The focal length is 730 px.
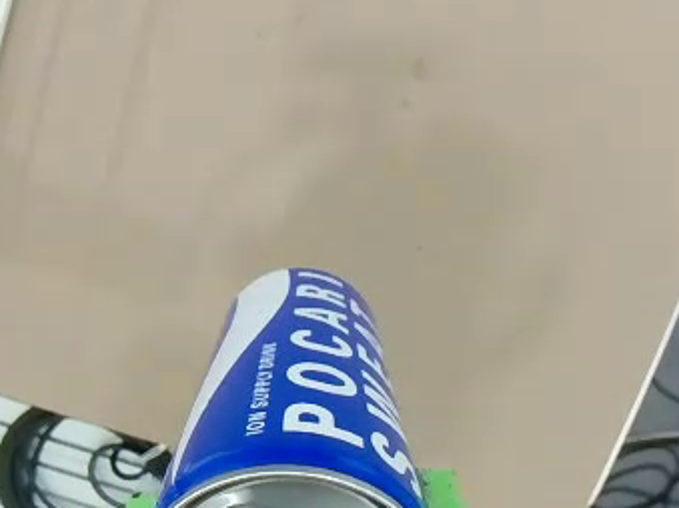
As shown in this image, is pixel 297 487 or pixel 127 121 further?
pixel 127 121

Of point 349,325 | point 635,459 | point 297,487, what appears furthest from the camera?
point 635,459

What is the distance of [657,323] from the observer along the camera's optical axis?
0.475m

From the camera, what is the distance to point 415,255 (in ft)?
1.507

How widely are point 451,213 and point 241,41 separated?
0.168m

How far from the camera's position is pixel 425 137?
44.5cm

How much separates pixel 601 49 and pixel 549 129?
0.064 metres

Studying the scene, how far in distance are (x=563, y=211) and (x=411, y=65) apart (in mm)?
135

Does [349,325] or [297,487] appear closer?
[297,487]

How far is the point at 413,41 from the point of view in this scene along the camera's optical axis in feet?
1.421

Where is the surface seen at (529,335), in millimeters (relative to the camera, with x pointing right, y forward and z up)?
(127, 473, -53)

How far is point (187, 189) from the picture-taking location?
1.462ft

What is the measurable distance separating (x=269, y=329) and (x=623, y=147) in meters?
0.355

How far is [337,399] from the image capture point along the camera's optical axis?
136mm

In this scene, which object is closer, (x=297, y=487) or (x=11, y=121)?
(x=297, y=487)

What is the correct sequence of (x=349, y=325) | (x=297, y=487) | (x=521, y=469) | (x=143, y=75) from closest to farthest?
(x=297, y=487) → (x=349, y=325) → (x=143, y=75) → (x=521, y=469)

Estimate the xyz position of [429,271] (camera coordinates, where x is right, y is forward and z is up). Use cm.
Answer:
(5.7, 46.2, -1.0)

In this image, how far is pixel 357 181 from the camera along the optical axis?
1.473 ft

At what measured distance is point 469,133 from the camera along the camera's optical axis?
0.445m

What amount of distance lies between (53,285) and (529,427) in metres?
0.339

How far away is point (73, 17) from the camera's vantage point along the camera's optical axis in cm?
42.1

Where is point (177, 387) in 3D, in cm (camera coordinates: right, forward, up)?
(-10.9, 47.2, -8.8)

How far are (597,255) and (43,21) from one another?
390 mm
